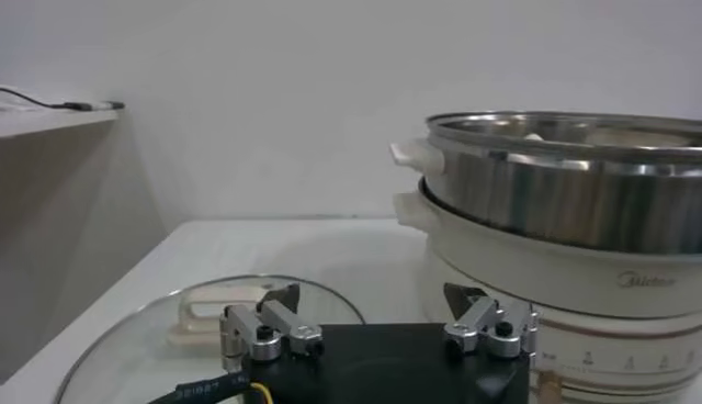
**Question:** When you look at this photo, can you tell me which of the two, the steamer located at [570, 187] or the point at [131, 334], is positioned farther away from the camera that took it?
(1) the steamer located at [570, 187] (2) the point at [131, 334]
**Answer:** 2

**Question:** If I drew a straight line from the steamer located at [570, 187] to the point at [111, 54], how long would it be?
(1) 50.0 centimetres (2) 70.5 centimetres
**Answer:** 2

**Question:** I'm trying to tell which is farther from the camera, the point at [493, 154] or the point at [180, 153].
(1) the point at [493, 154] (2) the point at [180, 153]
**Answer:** 2

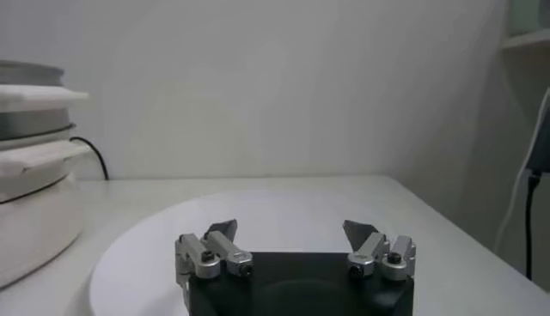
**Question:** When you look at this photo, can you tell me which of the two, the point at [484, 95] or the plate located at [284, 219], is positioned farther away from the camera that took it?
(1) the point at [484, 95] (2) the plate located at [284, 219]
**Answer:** 1

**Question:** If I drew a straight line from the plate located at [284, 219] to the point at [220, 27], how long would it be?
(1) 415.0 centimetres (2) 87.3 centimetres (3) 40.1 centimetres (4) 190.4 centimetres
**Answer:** 3

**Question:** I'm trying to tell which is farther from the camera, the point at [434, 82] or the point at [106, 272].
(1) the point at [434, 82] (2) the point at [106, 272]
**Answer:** 1

